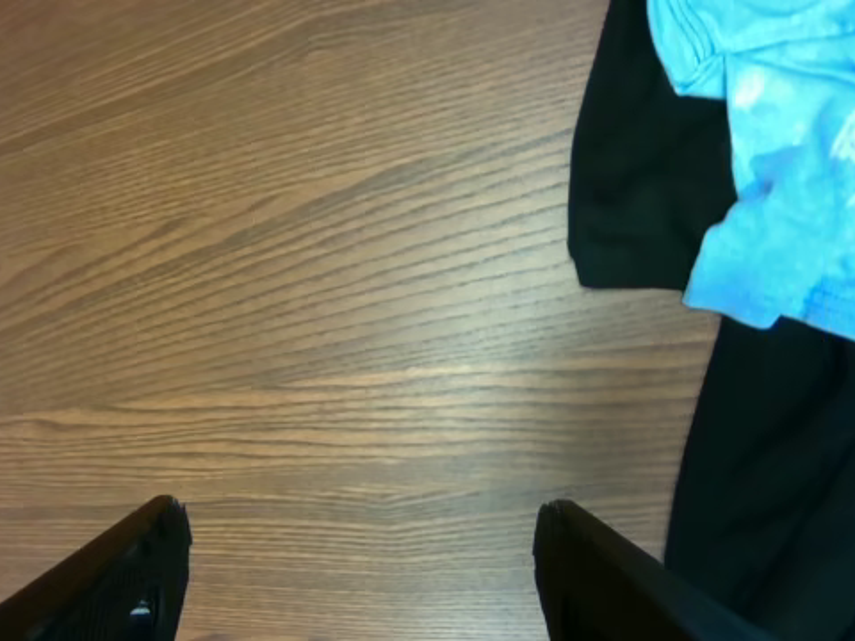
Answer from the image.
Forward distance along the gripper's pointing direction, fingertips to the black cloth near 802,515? 137 mm more.
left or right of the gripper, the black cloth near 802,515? Going by the photo, right.
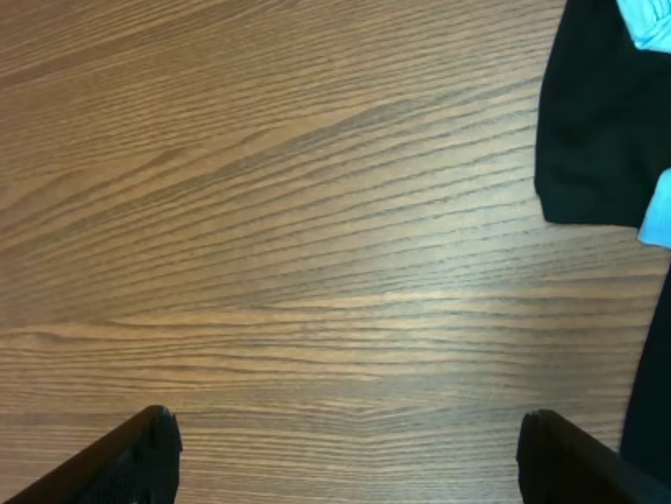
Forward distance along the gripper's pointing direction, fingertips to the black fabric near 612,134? 214 mm more.
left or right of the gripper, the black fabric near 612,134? Going by the photo, right.
